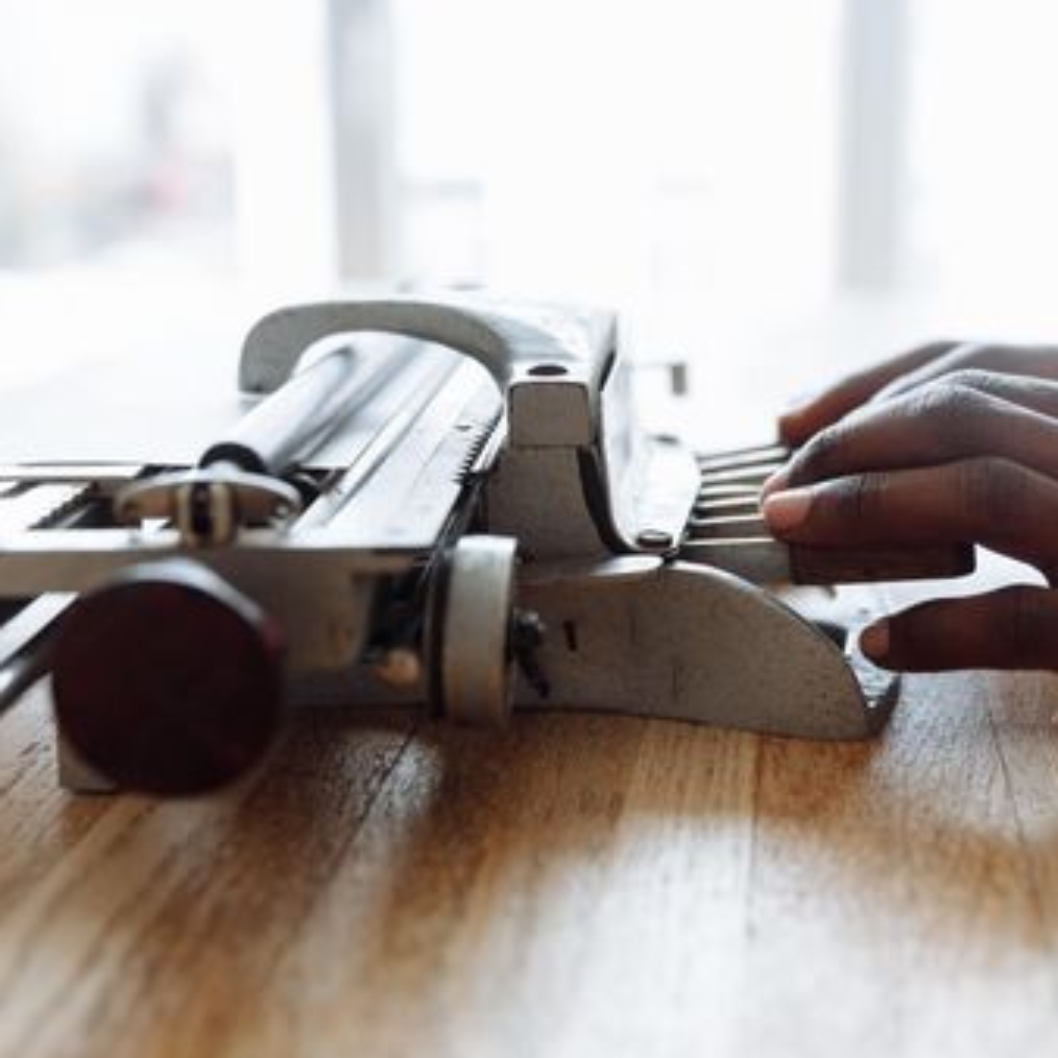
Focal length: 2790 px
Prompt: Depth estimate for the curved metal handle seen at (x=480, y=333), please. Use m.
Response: That's 0.746 m.

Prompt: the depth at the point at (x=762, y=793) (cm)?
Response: Looks like 66.7 cm.

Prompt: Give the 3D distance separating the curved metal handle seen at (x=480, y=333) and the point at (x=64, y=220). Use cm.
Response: My estimate is 207.1 cm.

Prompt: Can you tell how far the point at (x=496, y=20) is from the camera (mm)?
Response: I'd say 2236 mm.

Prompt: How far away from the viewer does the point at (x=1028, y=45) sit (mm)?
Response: 2139 mm from the camera.

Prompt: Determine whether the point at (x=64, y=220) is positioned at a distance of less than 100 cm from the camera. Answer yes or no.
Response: No.

